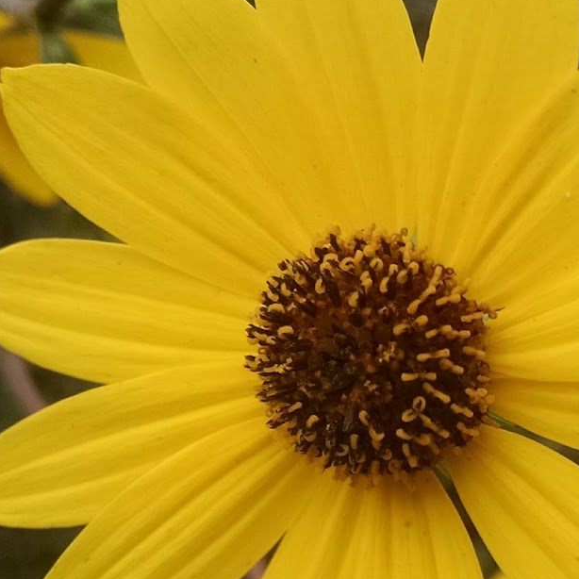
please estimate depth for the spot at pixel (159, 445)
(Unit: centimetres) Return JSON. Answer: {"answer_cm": 11.1}
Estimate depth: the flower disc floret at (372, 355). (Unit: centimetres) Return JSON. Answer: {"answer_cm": 11.3}
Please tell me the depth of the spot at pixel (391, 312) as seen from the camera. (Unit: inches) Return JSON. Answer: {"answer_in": 4.4}
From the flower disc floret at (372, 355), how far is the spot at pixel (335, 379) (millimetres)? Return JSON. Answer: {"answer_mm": 3}
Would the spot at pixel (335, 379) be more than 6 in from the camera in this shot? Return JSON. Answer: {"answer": false}
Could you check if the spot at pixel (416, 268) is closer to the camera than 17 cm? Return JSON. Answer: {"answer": true}
